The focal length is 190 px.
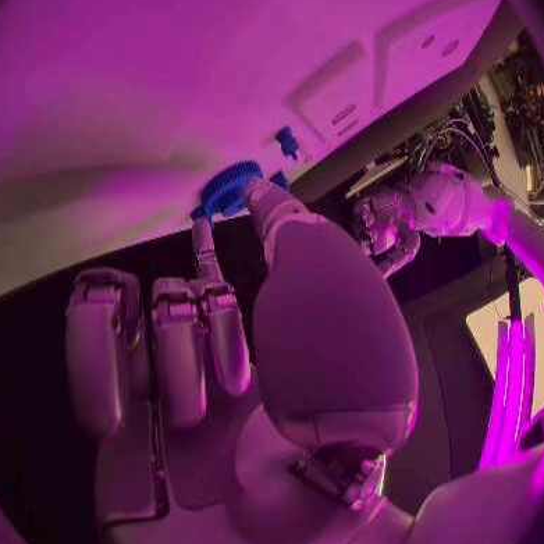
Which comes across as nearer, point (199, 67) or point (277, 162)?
point (199, 67)

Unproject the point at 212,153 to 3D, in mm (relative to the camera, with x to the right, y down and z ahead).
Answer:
(-38, -61, 108)

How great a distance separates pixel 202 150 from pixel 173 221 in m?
0.087

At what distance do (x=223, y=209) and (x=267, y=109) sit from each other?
3.21 inches

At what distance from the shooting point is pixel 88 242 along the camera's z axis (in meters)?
0.098

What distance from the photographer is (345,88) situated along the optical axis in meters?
0.099

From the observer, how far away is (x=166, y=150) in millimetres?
81

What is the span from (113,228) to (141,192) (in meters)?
0.040

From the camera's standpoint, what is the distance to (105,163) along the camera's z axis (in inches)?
2.31

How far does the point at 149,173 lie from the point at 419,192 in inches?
14.02

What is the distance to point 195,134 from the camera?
83mm

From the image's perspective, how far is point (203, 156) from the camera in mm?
105

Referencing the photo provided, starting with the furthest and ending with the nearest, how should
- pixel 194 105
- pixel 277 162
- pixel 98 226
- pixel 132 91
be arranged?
pixel 277 162 → pixel 98 226 → pixel 194 105 → pixel 132 91

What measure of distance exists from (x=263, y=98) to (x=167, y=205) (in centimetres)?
9.8

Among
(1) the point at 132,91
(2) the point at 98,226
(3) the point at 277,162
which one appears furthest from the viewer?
(3) the point at 277,162

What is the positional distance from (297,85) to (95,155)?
0.353ft

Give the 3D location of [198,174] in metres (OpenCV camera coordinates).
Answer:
(-0.052, -0.056, 0.120)

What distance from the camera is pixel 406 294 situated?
231.8 cm

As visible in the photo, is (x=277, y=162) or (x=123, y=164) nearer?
(x=123, y=164)

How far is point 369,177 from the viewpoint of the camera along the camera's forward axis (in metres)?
1.241

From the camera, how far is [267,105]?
0.093 metres

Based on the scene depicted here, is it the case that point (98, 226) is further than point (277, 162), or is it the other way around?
point (277, 162)

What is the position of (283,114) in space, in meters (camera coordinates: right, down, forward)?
(0.009, -0.084, 0.109)
